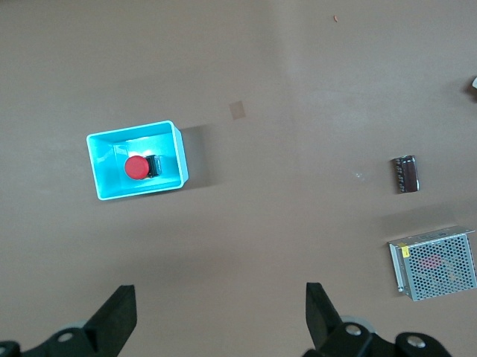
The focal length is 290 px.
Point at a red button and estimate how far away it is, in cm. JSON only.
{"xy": [136, 166], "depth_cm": 45.6}
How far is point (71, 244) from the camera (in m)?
0.55
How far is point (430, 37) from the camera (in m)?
0.49
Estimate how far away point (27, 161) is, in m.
0.54
